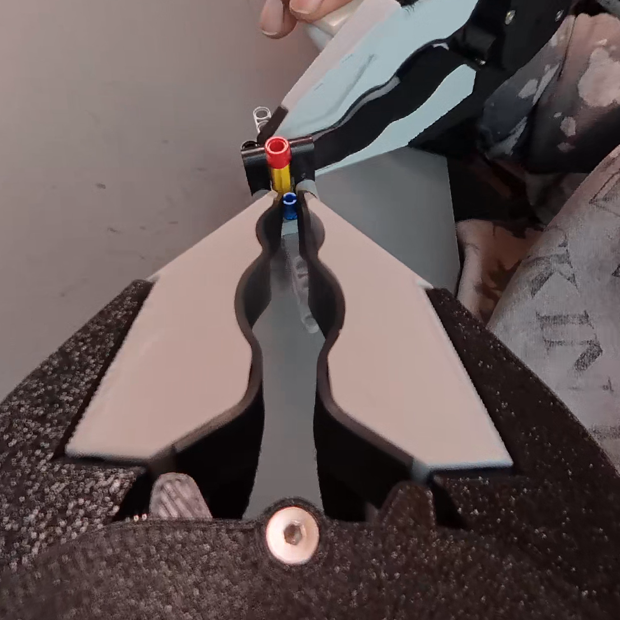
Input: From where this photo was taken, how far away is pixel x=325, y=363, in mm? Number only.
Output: 81
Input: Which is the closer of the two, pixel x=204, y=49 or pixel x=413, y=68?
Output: pixel x=413, y=68
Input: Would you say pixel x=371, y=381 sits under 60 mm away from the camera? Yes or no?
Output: No.
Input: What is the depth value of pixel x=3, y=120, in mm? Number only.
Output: 165
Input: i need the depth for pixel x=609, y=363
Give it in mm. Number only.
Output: 244
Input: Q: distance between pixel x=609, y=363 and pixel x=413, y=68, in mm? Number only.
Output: 179
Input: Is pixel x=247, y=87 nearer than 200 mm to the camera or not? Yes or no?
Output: No.
